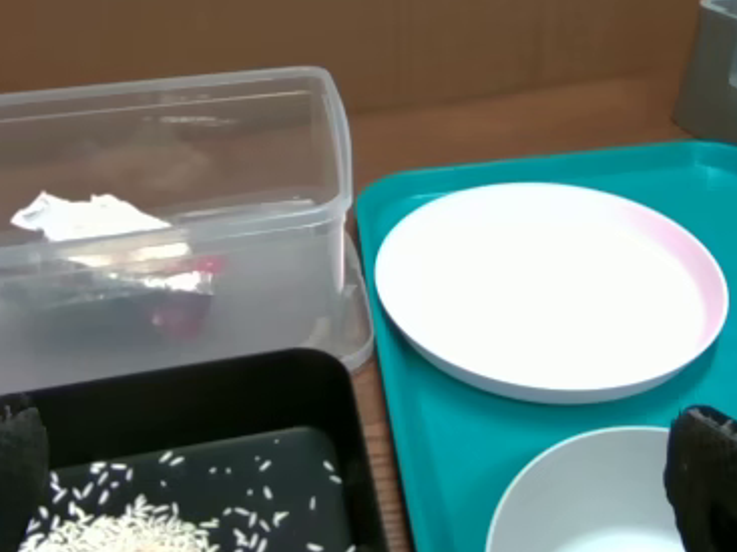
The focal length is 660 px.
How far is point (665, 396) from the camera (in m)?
0.306
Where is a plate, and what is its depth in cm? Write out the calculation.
Location: (551, 290)
Opposite edges: (378, 293), (725, 293)
Apparent span = 725 - 378 = 347 px
True span ≈ 18.2 cm
Depth = focal length * true span / apparent span = 660 * 18.2 / 347 = 34.6 cm
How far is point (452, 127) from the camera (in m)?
0.590
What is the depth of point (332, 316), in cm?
32.1
